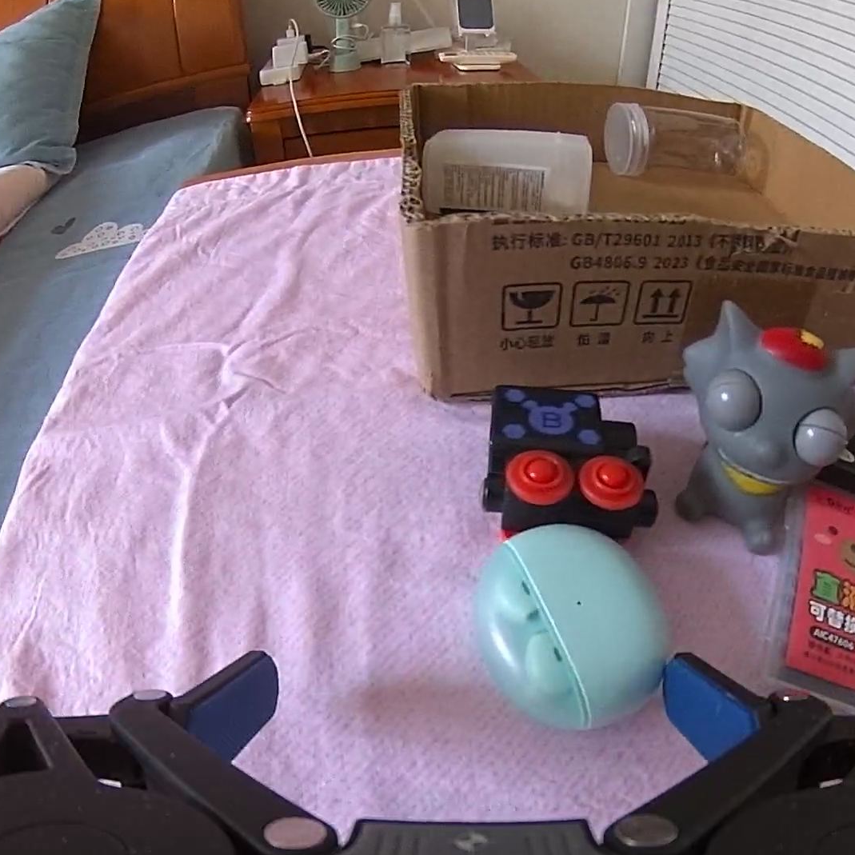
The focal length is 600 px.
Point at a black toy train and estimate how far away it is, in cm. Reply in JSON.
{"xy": [561, 472], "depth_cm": 16.9}
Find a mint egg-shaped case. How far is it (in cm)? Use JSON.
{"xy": [570, 628], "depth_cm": 14.1}
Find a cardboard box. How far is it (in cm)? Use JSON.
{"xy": [678, 298], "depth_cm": 19.2}
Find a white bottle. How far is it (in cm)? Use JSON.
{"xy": [505, 170], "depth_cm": 25.1}
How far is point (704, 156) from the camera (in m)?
0.336
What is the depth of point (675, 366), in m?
0.217
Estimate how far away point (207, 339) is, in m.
0.250
